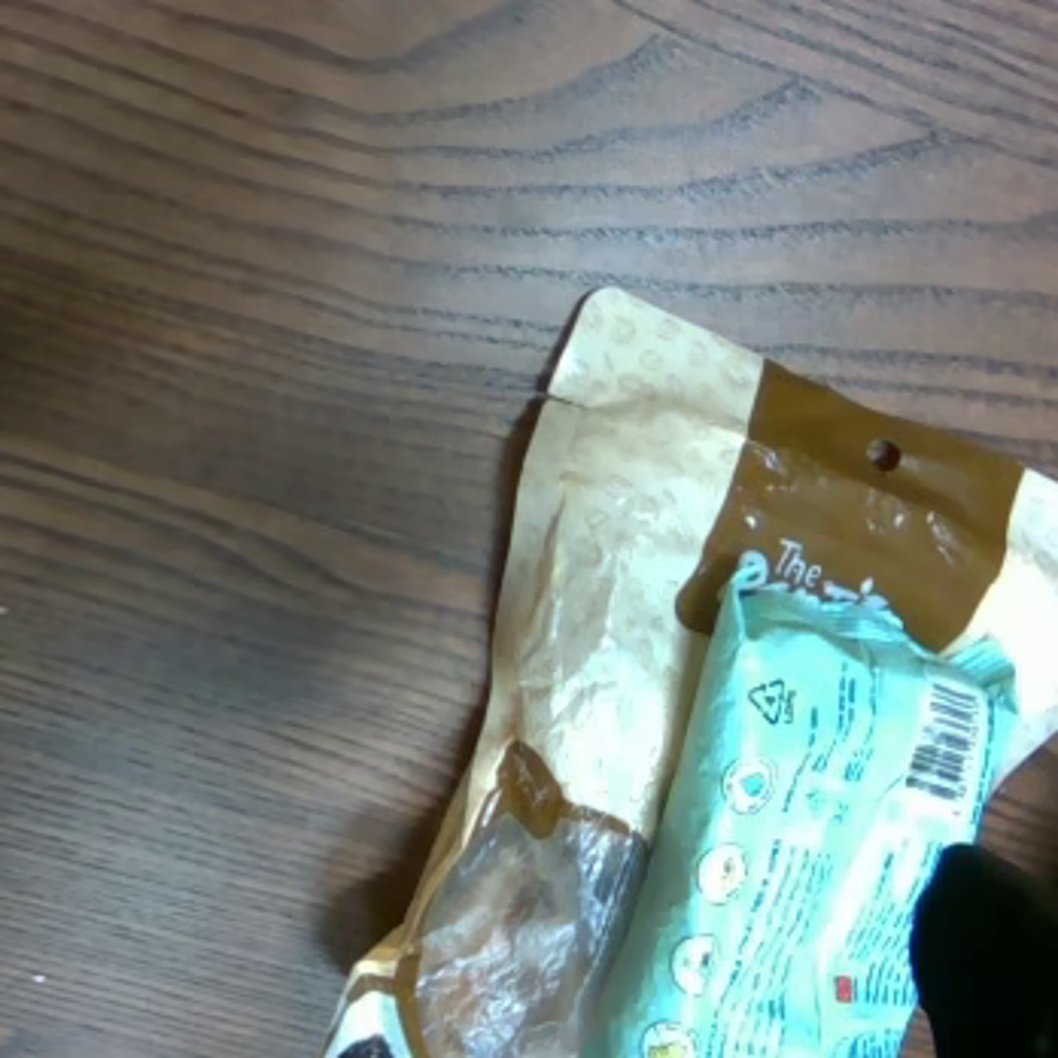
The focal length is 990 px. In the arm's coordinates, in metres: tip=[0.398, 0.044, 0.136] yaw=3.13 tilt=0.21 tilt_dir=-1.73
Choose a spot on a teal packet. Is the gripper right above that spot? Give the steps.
Teal packet: at (846, 731)
Going straight down, the gripper lands at: (372, 541)
Error right in the picture ~ 0.098 m
Error up in the picture ~ -0.030 m
Picture right, in the arm's axes = (cos(yaw), sin(yaw)) = (cos(3.13), sin(3.13)) = (-1.000, 0.012)
Picture up, in the arm's axes = (-sin(yaw), cos(yaw)) = (-0.012, -1.000)
Move = error right * picture right + error up * picture up = 0.098 * (-1.000, 0.012) + (-0.030) * (-0.012, -1.000) = (-0.098, 0.031) m
New position = tip + move = (0.398, 0.044) + (-0.098, 0.031) = (0.300, 0.075) m
Length of the move = sqrt((-0.098)**2 + 0.031**2) = 0.103 m
Lined up (within 0.02 m)? 0.103 >= 0.02, so no
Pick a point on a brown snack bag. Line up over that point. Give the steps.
Brown snack bag: at (715, 472)
Going straight down, the gripper lands at: (372, 541)
Error right in the picture ~ 0.074 m
Error up in the picture ~ 0.020 m
Picture right, in the arm's axes = (cos(yaw), sin(yaw)) = (cos(3.13), sin(3.13)) = (-1.000, 0.012)
Picture up, in the arm's axes = (-sin(yaw), cos(yaw)) = (-0.012, -1.000)
Move = error right * picture right + error up * picture up = 0.074 * (-1.000, 0.012) + 0.020 * (-0.012, -1.000) = (-0.074, -0.019) m
New position = tip + move = (0.398, 0.044) + (-0.074, -0.019) = (0.324, 0.025) m
Length of the move = sqrt((-0.074)**2 + (-0.019)**2) = 0.076 m
Lined up before the move (within 0.02 m)? 0.076 >= 0.02, so no
